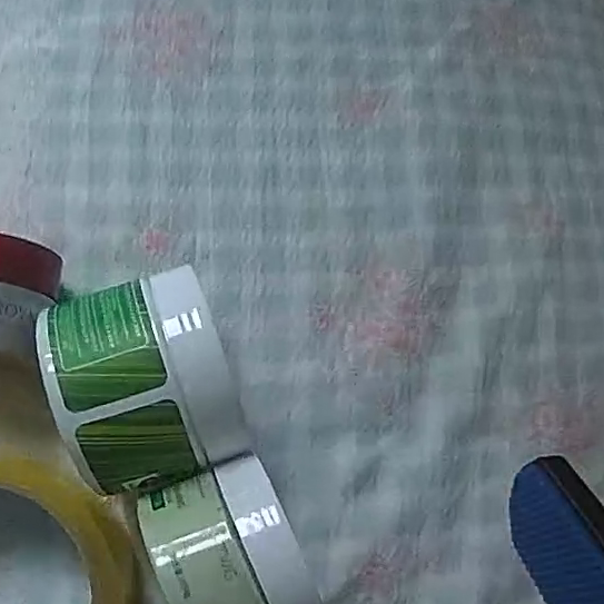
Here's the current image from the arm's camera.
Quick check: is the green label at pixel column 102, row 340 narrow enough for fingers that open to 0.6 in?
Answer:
no
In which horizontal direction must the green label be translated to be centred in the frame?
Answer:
right
